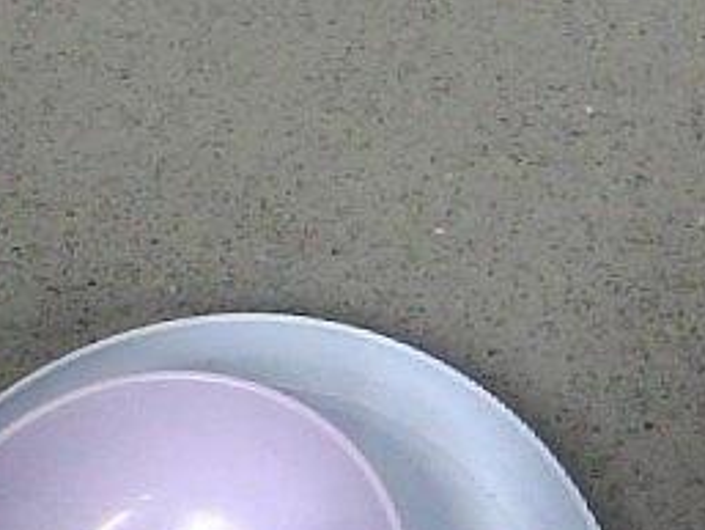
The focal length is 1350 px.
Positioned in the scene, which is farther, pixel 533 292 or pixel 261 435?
pixel 533 292

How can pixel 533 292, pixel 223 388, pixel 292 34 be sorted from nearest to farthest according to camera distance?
pixel 223 388 < pixel 533 292 < pixel 292 34

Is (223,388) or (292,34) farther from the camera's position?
(292,34)

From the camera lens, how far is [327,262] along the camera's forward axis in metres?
0.480

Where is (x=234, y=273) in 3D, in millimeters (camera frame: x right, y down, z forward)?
(-41, 3, 478)

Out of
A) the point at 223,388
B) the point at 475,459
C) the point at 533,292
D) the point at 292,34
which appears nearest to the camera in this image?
the point at 223,388

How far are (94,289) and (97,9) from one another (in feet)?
0.450

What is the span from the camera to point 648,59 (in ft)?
1.754

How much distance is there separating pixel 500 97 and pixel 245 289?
0.423 ft

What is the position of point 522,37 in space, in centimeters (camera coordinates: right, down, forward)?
(6.8, -9.0, 54.2)

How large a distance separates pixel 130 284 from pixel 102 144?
66 mm

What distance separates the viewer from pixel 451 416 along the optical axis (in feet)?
1.373

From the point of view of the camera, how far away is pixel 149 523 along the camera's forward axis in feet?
1.313

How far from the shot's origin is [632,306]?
1.538 feet

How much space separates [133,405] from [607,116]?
0.748 ft

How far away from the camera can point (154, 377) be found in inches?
15.07

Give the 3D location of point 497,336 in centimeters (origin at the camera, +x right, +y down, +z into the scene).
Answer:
(5.0, 2.4, 46.2)

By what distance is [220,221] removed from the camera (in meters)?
0.490

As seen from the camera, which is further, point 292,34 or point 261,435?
point 292,34

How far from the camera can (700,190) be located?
19.60 inches

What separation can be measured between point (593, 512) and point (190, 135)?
0.676 ft

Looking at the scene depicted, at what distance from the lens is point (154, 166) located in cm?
50.6

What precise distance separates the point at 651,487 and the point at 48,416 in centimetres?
18.8
